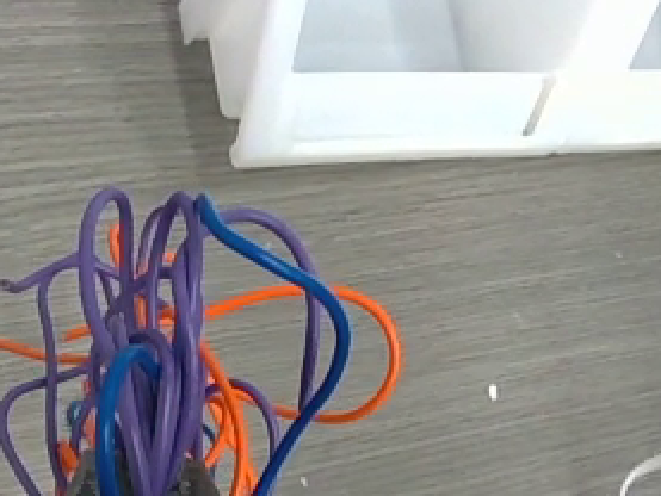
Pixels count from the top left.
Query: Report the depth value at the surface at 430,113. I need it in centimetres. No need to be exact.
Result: 31cm
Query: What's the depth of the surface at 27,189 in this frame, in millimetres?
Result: 279mm
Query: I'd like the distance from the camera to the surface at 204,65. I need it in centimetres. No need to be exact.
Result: 32cm
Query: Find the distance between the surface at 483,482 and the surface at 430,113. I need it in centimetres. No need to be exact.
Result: 12cm
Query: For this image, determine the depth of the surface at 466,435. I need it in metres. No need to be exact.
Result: 0.33m
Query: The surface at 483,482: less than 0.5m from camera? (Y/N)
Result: Y
